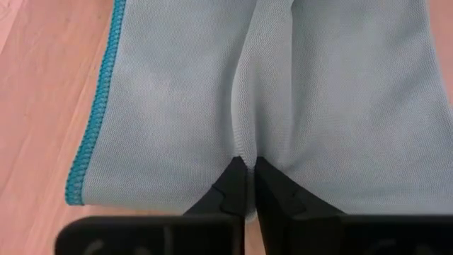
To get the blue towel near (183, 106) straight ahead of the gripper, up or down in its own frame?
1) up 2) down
1
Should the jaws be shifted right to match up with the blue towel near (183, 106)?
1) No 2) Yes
1
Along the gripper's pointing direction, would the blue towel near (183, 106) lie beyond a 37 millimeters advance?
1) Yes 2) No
2
